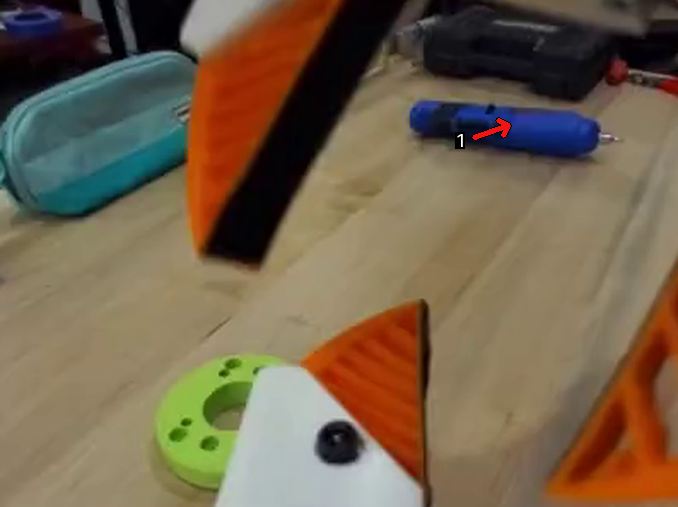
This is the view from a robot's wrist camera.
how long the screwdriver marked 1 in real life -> roughly 20.9 centimeters
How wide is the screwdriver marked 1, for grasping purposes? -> roughly 4.5 centimeters
